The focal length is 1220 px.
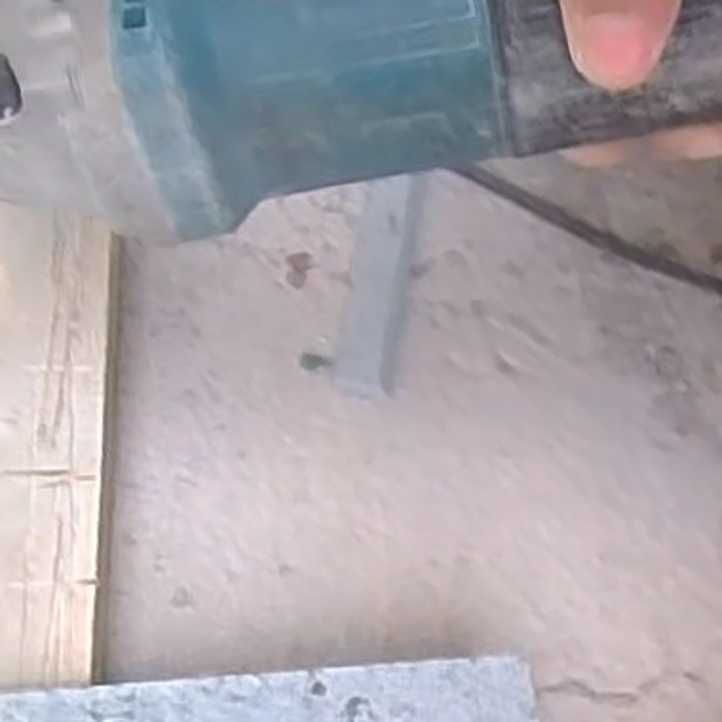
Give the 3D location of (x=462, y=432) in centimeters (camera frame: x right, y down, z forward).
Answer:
(3.7, 2.6, 46.3)

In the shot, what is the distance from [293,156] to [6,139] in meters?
0.07

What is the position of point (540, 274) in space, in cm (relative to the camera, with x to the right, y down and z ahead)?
(7.2, -3.5, 49.9)

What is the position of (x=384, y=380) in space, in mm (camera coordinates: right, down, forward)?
(8, 7, 463)

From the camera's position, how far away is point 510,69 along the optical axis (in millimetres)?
268

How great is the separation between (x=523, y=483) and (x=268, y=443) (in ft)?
0.31

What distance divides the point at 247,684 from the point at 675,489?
7.30 inches

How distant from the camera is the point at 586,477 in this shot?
45.9 centimetres

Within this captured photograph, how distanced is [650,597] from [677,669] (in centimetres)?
2.5

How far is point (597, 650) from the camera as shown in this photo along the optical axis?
43.3 cm

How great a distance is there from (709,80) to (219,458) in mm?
238

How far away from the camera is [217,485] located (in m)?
0.44

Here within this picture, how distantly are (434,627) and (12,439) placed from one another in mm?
157

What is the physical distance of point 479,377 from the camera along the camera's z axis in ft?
1.55

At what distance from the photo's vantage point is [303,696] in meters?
0.36

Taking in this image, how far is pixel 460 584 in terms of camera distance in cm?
43.7

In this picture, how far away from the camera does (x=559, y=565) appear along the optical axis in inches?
17.46

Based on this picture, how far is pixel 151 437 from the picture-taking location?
44.8 centimetres
